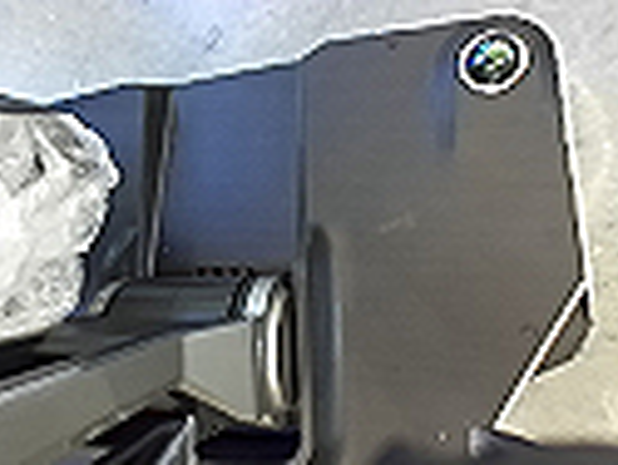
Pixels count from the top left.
depth of the point at (200, 333)
Use metres. Roughly is fine. Leave out the unit. Answer: 0.27
Is the point at (229, 319) nearer the camera than the point at (180, 116) is? Answer yes or no. Answer: Yes
the depth at the point at (220, 160), in metres? Roughly is fine. Leave out the unit. Answer: 0.48
depth from camera for the point at (457, 46)
Use metres. Roughly is fine. Leave out the unit. Answer: 0.40
